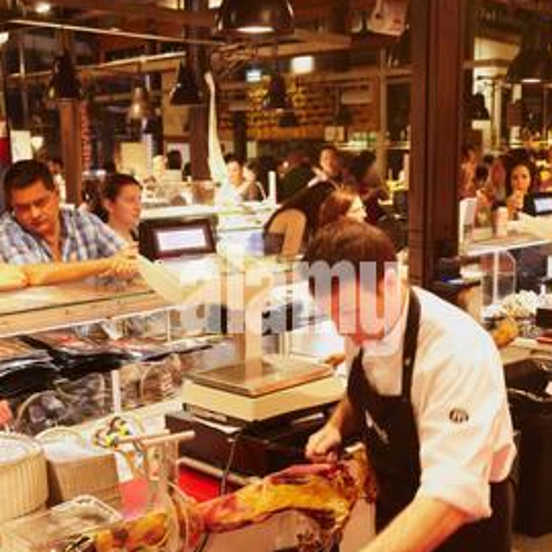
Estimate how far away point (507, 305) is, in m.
5.121
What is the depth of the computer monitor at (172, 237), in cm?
286.1
